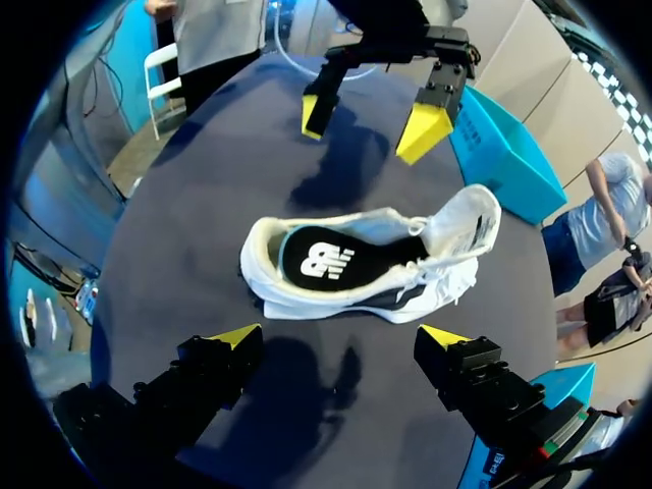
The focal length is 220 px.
(1) From where this photo was taken, how far away is the shoe @ 448,276? Answer in a sentence.
Solution: The z-distance from the camera to the shoe @ 448,276 is 217mm.
(2) How far does the camera sit from pixel 395,270? Answer in a sentence.
Solution: Along the camera's viewing axis, pixel 395,270 is 170mm out.
(3) How far off is pixel 369,207 from whoever took this picture? Answer in a sentence.
Solution: Pixel 369,207 sits 312mm from the camera.
(4) Need to know the nearer one: pixel 470,359 or pixel 191,247. Answer in a sentence.
Solution: Of pixel 470,359 and pixel 191,247, the lower depth value goes to pixel 470,359.
(5) I'd like the distance from the camera to pixel 288,243. Answer in a sentence.
Solution: The z-distance from the camera to pixel 288,243 is 165mm.
